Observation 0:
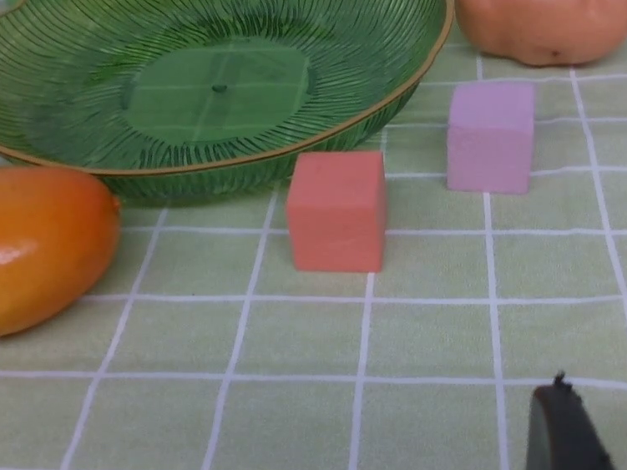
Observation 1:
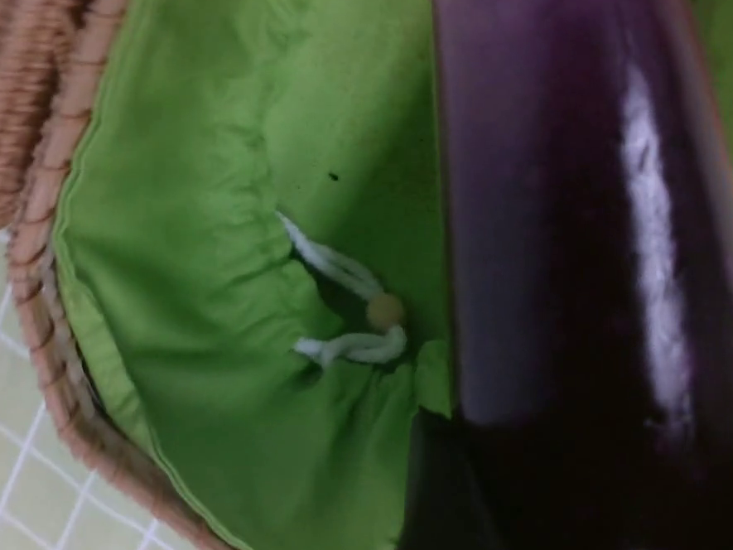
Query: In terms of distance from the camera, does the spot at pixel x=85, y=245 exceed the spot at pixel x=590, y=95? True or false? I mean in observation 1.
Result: True
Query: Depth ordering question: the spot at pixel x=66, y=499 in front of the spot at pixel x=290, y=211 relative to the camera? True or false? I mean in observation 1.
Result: False
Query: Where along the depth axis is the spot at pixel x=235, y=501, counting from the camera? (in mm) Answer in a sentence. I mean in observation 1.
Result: Along the camera's viewing axis, the spot at pixel x=235, y=501 is 199mm out.
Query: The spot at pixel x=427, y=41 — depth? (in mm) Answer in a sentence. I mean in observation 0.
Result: The spot at pixel x=427, y=41 has a depth from the camera of 373mm.
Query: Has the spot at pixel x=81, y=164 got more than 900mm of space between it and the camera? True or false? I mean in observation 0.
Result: False
